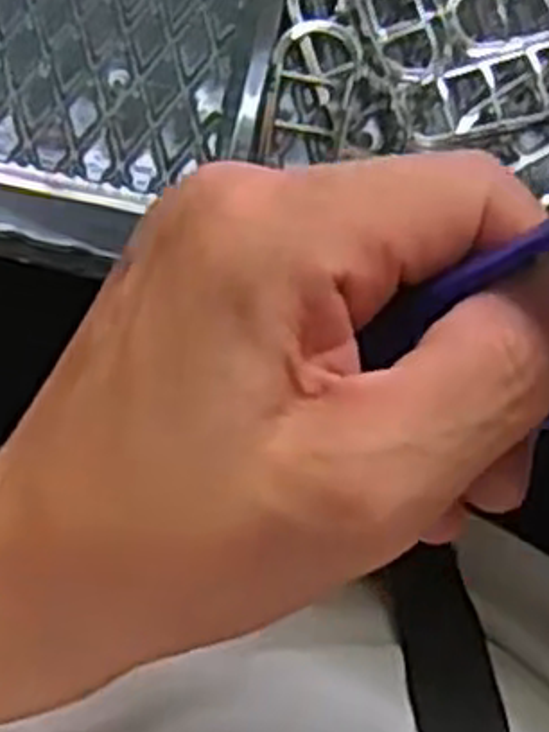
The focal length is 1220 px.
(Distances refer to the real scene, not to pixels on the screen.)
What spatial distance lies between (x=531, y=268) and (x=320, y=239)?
4.1cm

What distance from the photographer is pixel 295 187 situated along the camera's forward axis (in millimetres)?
211

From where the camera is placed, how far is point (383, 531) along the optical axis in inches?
7.93

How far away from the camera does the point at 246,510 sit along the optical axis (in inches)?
7.98

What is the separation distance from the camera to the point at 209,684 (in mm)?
329

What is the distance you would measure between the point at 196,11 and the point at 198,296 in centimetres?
12.8

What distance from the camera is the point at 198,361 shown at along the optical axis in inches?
8.23

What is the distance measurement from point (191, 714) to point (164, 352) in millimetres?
145

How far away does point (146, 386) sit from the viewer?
21.3 cm

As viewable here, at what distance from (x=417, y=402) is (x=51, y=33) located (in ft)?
0.516

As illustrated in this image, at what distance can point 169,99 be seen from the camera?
31.1 cm

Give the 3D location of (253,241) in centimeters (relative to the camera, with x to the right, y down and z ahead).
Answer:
(-0.4, -2.1, 20.6)

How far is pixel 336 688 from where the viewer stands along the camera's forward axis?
334 millimetres

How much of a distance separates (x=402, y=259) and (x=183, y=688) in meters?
0.158

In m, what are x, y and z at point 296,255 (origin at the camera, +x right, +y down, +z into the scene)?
(0.004, -0.019, 0.207)

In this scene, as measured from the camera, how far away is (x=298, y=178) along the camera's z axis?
21.3cm

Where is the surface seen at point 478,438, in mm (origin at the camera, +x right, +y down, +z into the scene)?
(34, 12, 207)
